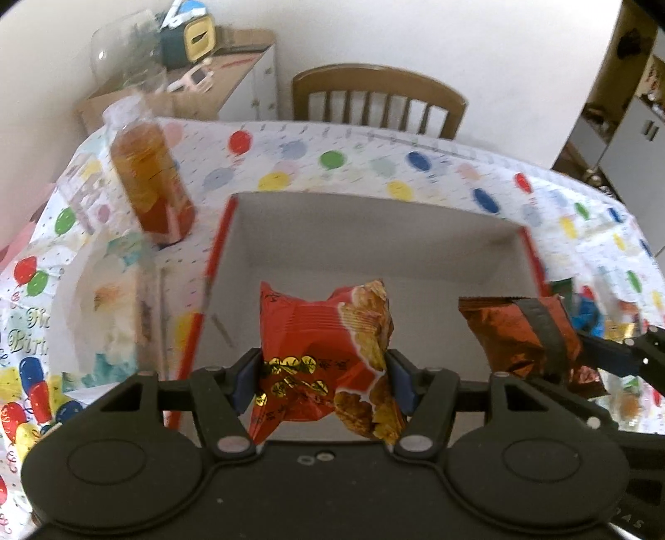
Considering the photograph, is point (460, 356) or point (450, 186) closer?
point (460, 356)

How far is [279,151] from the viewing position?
44.5 cm

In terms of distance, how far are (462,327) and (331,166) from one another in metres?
0.286

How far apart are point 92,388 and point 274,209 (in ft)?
0.711

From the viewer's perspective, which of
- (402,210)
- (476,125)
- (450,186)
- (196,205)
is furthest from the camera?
(476,125)

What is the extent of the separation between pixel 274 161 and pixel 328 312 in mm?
363

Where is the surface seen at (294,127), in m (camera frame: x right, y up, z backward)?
(-0.055, 0.265, -0.481)

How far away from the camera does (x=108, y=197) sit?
0.276 m

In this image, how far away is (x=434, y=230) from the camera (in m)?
0.270

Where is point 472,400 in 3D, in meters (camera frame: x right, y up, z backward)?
(0.045, -0.037, -0.085)

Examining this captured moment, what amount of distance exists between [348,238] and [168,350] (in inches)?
8.10

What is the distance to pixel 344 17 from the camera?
2.383ft

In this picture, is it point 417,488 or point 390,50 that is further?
point 390,50

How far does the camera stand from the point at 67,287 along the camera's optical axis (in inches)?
7.22

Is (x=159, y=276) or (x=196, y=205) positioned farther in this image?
(x=196, y=205)

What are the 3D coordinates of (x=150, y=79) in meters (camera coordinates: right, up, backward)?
(-0.292, 0.337, -0.367)

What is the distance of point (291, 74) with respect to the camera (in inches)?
36.23

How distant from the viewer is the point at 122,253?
248 millimetres

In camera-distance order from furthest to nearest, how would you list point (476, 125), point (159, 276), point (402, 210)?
point (476, 125)
point (159, 276)
point (402, 210)

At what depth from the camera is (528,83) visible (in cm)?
80.2

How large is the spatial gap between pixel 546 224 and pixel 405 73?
19.58 inches

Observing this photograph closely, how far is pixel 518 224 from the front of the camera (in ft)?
0.820

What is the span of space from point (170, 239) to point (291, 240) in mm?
158
